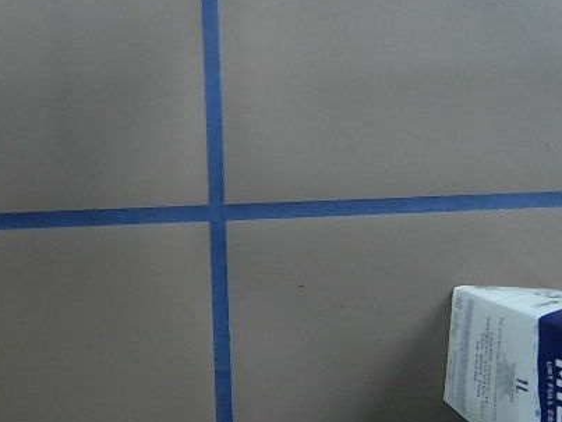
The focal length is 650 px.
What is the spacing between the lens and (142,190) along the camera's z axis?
1.265ft

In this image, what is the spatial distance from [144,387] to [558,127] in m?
0.297

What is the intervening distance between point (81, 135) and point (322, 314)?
0.588 ft

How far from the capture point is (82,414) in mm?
386

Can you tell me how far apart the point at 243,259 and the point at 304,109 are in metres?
0.098

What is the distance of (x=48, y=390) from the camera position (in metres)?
0.384

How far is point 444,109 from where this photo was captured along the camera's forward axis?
1.300 feet

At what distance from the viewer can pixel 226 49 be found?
38.7 cm

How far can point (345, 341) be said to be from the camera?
15.57 inches

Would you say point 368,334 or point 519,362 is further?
point 368,334

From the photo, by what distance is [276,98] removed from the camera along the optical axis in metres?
0.389

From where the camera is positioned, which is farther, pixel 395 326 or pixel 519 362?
pixel 395 326

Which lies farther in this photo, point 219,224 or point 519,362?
point 219,224

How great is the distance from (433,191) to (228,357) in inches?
6.28

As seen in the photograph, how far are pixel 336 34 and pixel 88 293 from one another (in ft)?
0.706

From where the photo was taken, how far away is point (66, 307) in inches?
15.12

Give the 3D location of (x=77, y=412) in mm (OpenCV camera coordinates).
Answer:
(-120, 119, 386)

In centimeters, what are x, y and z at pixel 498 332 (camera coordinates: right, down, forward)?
(11.0, 6.1, 33.1)

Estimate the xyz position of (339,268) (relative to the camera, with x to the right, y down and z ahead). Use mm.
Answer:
(35, 35, 394)

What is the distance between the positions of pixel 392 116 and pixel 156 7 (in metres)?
0.156

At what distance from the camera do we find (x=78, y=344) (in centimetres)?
38.5
